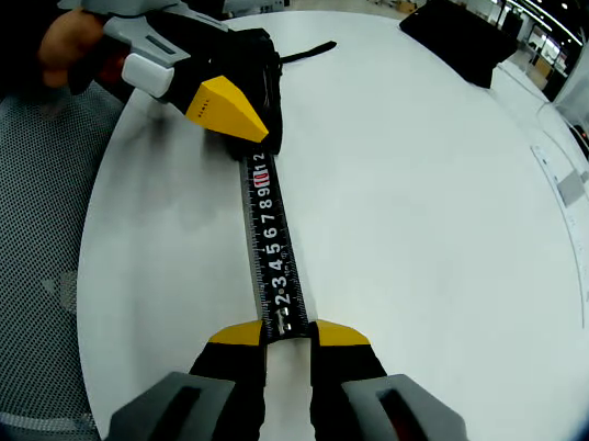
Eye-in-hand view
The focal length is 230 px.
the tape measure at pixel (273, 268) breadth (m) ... 0.022
